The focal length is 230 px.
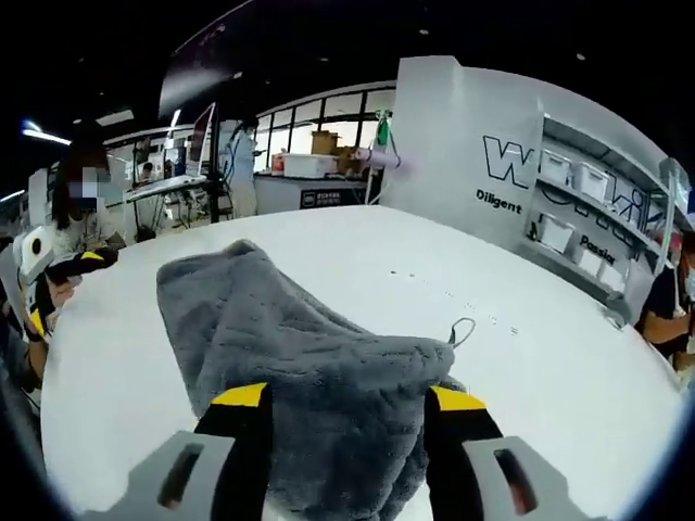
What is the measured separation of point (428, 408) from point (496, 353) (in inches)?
8.38

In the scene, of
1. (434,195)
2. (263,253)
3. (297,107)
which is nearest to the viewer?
(263,253)

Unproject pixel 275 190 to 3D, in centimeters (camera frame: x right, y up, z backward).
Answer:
(-77.0, 93.2, -218.2)

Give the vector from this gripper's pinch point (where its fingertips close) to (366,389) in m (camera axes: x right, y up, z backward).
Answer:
(0.000, -0.014, -0.006)

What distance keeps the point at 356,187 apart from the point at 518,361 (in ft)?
8.252

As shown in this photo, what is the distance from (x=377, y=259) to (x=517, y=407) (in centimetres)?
36.3

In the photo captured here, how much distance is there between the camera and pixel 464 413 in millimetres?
76

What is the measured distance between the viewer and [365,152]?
6.736 ft

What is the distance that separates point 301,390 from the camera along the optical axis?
12.8cm

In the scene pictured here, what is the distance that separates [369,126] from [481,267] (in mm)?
3743

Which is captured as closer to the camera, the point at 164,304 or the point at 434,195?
the point at 164,304

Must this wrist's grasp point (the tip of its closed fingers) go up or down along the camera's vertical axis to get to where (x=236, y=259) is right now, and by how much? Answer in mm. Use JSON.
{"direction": "up", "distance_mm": 82}

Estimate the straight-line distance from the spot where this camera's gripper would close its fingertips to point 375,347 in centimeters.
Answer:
3.2

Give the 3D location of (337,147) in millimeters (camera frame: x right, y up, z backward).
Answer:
(-151, 1703, -2588)

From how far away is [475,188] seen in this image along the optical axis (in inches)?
87.27

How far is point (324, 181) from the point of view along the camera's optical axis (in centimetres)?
210.1

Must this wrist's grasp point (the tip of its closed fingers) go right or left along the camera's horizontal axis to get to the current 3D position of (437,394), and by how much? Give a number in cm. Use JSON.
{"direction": "right", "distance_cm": 3.1}

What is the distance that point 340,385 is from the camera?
133mm

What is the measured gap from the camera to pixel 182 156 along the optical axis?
4.023 metres

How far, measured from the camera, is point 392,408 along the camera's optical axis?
0.128 m

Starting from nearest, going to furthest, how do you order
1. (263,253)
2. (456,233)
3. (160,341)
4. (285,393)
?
(285,393) < (160,341) < (263,253) < (456,233)

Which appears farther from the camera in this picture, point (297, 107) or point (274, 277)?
point (297, 107)

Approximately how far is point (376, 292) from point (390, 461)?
25.5cm

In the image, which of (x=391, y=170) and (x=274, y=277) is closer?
(x=274, y=277)

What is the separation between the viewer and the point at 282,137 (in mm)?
4415

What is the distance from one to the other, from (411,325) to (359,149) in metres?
2.247

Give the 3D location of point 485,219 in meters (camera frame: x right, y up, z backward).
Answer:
(1.604, 0.701, -2.274)
